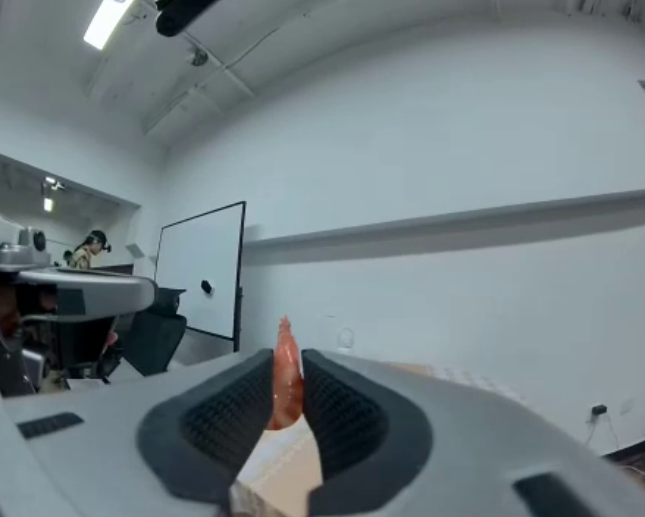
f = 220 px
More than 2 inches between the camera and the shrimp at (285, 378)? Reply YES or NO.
YES.

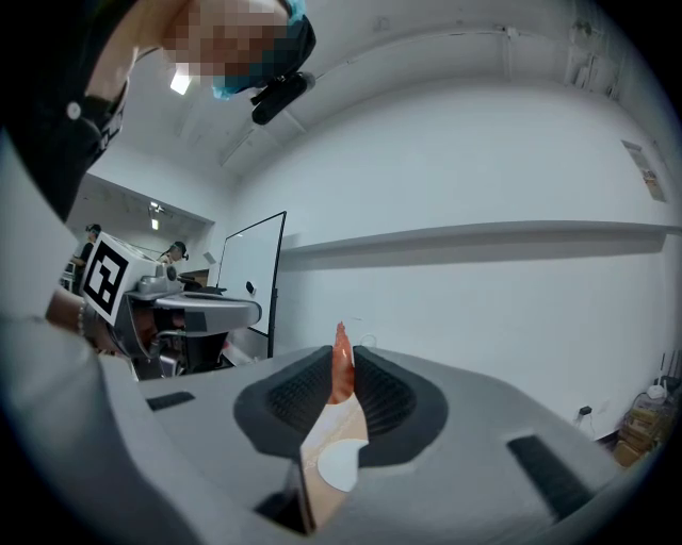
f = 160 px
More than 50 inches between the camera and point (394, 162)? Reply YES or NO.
NO.

